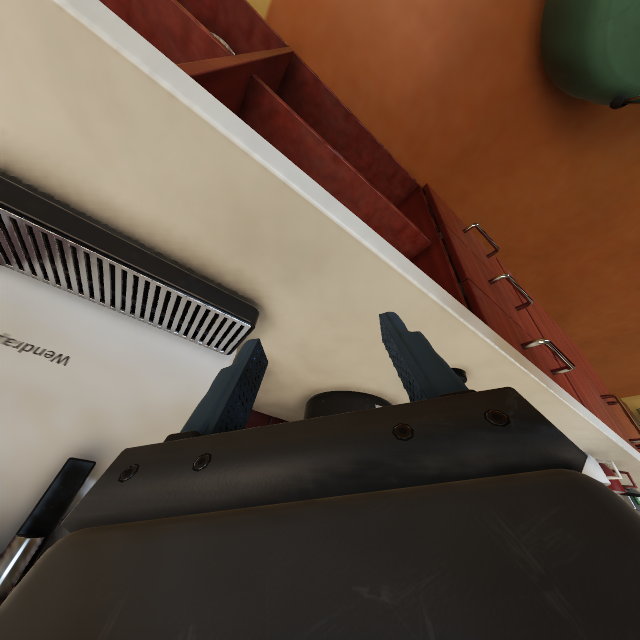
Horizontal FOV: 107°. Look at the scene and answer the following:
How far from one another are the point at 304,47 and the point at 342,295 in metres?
0.936

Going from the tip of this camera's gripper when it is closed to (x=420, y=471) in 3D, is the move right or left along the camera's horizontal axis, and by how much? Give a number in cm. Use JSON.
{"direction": "right", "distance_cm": 1.9}

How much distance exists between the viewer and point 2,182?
0.206 m

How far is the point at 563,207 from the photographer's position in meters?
0.991

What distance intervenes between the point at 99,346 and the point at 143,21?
55.2 cm

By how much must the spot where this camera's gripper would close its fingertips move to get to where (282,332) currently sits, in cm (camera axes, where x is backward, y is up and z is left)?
(-21.7, -0.7, 6.0)

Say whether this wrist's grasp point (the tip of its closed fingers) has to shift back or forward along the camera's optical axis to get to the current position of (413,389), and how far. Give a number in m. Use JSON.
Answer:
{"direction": "back", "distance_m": 0.060}

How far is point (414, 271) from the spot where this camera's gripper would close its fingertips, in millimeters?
180

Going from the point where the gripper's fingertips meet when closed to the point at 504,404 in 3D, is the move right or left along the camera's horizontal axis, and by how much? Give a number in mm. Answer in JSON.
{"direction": "right", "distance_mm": 43}

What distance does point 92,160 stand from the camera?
202 millimetres

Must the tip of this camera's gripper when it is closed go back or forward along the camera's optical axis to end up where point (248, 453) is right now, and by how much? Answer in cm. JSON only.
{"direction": "back", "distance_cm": 9.4}

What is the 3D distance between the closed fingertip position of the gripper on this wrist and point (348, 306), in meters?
0.161

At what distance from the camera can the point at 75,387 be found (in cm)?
25.1

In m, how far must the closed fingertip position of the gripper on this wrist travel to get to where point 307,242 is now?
0.128

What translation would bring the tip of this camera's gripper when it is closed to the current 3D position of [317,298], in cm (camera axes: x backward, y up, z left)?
(-14.9, 4.0, 0.4)

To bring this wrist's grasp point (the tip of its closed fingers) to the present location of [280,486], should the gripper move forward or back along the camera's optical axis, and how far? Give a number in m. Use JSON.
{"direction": "back", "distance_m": 0.103}

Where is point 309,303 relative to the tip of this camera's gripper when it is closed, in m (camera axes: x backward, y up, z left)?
(-0.158, 0.034, 0.014)

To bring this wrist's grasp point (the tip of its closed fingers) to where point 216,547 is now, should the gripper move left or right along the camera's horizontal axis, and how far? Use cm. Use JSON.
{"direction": "left", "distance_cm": 1.9}

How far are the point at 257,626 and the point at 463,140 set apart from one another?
1211mm

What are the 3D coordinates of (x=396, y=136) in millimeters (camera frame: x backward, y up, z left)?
(-874, 686, -286)
